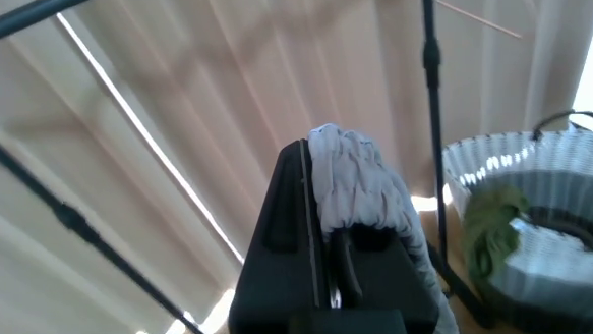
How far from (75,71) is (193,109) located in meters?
0.253

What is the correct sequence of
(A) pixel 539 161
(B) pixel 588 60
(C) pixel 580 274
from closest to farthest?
(C) pixel 580 274, (A) pixel 539 161, (B) pixel 588 60

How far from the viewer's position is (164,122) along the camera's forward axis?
0.772 meters

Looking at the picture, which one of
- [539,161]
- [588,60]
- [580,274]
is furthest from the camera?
[588,60]

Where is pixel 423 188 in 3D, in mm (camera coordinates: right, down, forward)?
(475, 82, 1244)

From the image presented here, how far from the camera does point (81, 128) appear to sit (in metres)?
0.754

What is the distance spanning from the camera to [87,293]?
101.3 cm

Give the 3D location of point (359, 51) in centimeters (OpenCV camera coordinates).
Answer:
(16.2, -29.8, 85.4)

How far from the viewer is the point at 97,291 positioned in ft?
3.345

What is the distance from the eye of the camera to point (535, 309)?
2.766 feet

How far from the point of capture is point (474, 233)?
2.350 feet

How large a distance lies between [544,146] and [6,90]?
1.261 m

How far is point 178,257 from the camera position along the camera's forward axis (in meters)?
1.065

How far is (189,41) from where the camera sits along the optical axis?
2.293 ft

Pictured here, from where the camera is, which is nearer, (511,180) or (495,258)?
(495,258)

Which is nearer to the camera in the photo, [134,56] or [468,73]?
[134,56]

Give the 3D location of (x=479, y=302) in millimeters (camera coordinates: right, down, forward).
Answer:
(569, 422, 1027)

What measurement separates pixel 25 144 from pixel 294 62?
2.071 feet

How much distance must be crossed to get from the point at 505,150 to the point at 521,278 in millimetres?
335

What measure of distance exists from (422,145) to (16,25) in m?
1.061

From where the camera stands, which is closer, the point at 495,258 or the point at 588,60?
the point at 495,258

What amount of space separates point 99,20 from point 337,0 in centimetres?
51.0

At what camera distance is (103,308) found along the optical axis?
1.072 meters
